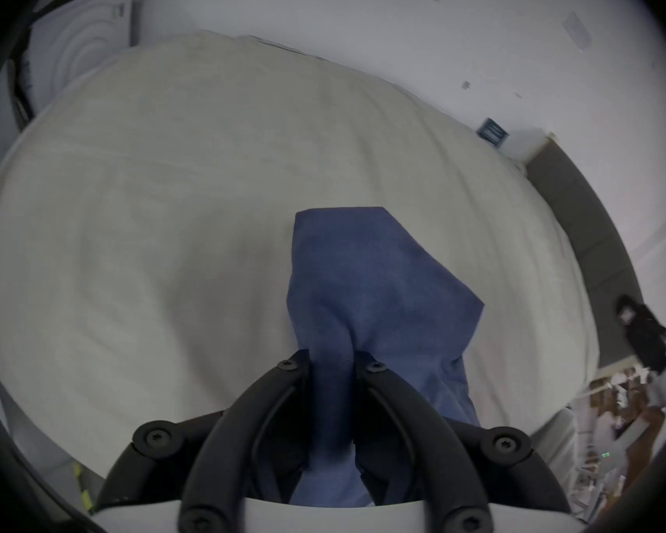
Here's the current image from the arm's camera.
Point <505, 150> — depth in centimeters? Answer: About 91.8 centimetres
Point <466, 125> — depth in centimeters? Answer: About 85.6 centimetres
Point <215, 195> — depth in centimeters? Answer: About 20.2 centimetres
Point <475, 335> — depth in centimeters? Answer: About 24.8 centimetres
